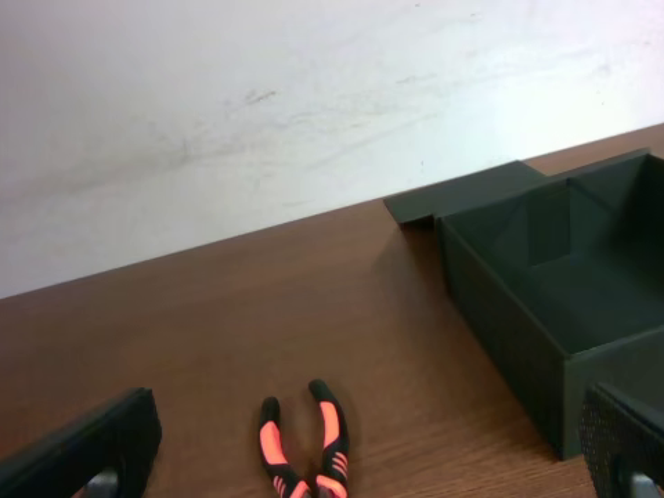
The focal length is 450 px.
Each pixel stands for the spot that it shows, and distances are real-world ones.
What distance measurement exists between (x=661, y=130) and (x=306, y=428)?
62.4cm

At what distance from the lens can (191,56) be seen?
1.749ft

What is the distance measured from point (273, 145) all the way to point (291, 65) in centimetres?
10.1

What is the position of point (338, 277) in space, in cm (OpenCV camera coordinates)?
(0.8, 3.0, 48.0)

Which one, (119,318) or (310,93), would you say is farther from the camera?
(310,93)

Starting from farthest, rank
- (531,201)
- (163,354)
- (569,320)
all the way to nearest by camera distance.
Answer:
1. (163,354)
2. (531,201)
3. (569,320)

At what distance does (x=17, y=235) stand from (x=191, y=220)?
223 mm

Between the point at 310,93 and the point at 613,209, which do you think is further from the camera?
the point at 310,93

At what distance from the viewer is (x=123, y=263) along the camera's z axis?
65.2 centimetres

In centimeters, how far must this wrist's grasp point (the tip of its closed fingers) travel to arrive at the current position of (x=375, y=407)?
23.4

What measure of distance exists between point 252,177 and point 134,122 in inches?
5.97

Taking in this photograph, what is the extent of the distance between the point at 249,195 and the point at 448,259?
0.333m

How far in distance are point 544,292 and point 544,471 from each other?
164mm

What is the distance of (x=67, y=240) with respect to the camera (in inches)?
24.77

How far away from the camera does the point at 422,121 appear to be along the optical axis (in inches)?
22.99

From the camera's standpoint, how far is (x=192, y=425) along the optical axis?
34.9 centimetres

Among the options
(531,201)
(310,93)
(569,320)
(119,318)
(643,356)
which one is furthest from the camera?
(310,93)

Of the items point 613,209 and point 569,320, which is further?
point 613,209

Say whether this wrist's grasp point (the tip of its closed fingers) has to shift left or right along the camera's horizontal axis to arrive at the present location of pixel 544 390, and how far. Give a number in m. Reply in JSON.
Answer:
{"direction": "right", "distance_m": 0.111}

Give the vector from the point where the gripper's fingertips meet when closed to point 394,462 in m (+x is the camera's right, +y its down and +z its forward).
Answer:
(0.031, 0.098, 0.178)

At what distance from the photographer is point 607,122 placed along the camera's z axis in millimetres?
600

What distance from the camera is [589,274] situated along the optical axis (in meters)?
0.370

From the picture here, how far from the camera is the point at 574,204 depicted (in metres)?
0.376

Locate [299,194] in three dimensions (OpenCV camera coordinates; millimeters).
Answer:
(-43, -75, 621)

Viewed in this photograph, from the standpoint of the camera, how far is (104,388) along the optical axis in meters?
0.420

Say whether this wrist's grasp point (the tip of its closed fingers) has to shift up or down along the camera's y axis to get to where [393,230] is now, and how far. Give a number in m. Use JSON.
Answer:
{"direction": "up", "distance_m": 0.056}

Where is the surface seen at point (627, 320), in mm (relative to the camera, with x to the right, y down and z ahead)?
(220, 53, 315)
